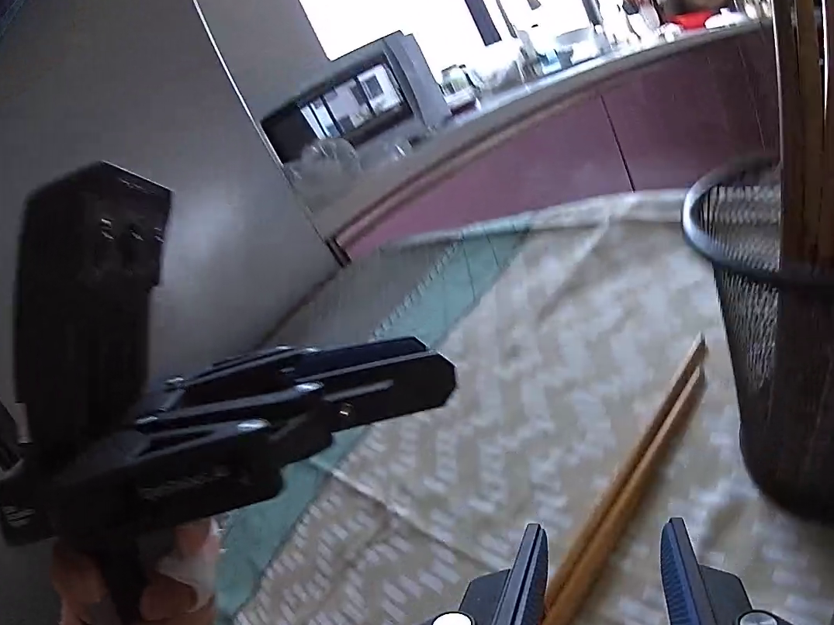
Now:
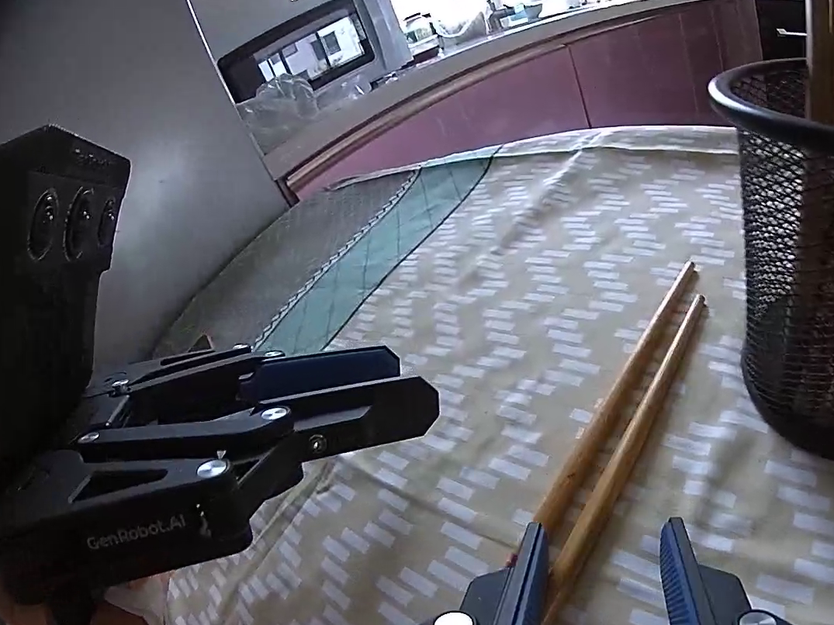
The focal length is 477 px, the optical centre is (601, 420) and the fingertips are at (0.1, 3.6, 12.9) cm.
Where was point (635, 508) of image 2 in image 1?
[639, 563]
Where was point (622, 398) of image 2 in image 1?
[632, 467]
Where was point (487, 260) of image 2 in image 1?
[524, 334]
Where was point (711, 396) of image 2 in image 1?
[709, 466]
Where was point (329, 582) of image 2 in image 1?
[388, 620]
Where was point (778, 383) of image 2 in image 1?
[762, 457]
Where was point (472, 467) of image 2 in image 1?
[509, 527]
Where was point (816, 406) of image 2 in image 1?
[793, 477]
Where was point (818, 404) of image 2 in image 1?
[794, 475]
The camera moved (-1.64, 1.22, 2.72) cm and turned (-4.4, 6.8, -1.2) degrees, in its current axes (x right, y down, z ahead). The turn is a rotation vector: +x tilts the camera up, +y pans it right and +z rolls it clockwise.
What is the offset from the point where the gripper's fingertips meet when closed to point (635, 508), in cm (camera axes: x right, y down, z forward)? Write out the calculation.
Match in image 1: (639, 563)
Lens distortion: small
Without the rotation = (639, 563) rotated by (4.4, -6.8, 1.2) degrees = (580, 524)
Parallax in x = 580 - 635 = -55 px
Pixels from centre = 580 - 601 = -21 px
Depth = (focal length * move right - pixels from centre * move ahead) / parallax = (477 * (-1.64) - (-21) * 2.72) / (-55) = (-782.28 - (-57.12)) / (-55) = -725.16 / (-55) = 13.2 cm
Right of the camera = (x - centre x) * depth / focal length = (635 - 601) * 13.2 / 477 = 0.9 cm
Down from the camera = (y - centre y) * depth / focal length = (508 - 420) * 13.2 / 477 = 2.4 cm
Offset = (right, down, depth) - fingertips = (0.9, 2.4, 13.2) - (0.1, 3.6, 12.9) = (0.8, -1.2, 0.3) cm
If I closed now, would that point be between the fingertips? maybe
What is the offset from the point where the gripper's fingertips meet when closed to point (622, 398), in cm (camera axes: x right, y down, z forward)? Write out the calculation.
Match in image 1: (632, 467)
Lens distortion: small
Without the rotation = (632, 467) rotated by (4.4, -6.8, 1.2) degrees = (575, 430)
Parallax in x = 575 - 622 = -47 px
Pixels from centre = 575 - 601 = -26 px
Depth = (focal length * move right - pixels from centre * move ahead) / parallax = (477 * (-1.64) - (-26) * 2.72) / (-47) = (-782.28 - (-70.72)) / (-47) = -711.56 / (-47) = 15.1 cm
Right of the camera = (x - centre x) * depth / focal length = (622 - 601) * 15.1 / 477 = 0.7 cm
Down from the camera = (y - centre y) * depth / focal length = (398 - 420) * 15.1 / 477 = -0.7 cm
Offset = (right, down, depth) - fingertips = (0.7, -0.7, 15.1) - (0.1, 3.6, 12.9) = (0.6, -4.3, 2.2) cm
If I closed now, would that point be between the fingertips? no
